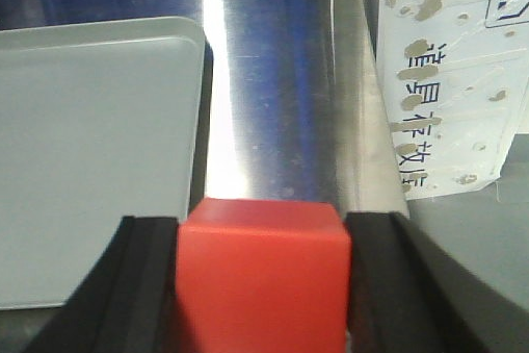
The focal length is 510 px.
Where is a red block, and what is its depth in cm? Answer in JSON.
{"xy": [262, 273], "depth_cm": 9.6}
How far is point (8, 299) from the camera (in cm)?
30.2
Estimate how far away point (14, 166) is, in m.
0.37
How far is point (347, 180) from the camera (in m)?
0.33
